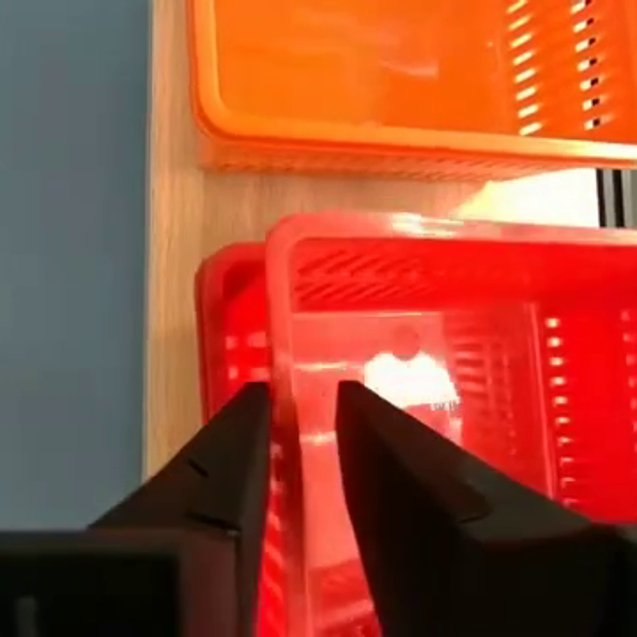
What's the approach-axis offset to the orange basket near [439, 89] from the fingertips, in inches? ~5.6 in
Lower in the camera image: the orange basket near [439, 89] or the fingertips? the fingertips
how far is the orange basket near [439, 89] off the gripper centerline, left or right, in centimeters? 5.8 cm right
